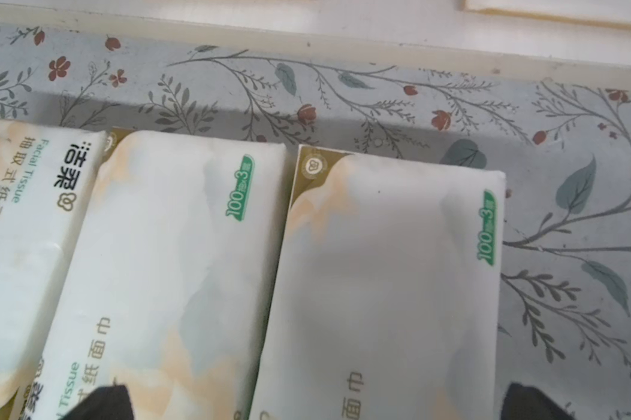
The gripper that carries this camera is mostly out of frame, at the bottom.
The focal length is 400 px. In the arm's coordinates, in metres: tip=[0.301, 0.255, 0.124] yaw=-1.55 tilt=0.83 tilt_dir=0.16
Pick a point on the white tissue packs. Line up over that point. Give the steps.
White tissue packs: at (386, 297)
Where the gripper would land: (339, 390)
Error right in the picture ≈ 0.019 m
Error up in the picture ≈ 0.030 m
Picture right, in the arm's axes = (cos(yaw), sin(yaw)) = (cos(-1.55), sin(-1.55)) = (0.021, -1.000)
Picture up, in the arm's axes = (-sin(yaw), cos(yaw)) = (1.000, 0.021)
Move = error right * picture right + error up * picture up = 0.019 * (0.021, -1.000) + 0.030 * (1.000, 0.021) = (0.030, -0.018) m
New position = tip + move = (0.301, 0.255) + (0.030, -0.018) = (0.331, 0.237) m
Distance to move = sqrt(0.030^2 + (-0.018)^2) = 0.035 m
Already lined up (within 0.02 m)? 0.035 >= 0.02, so no
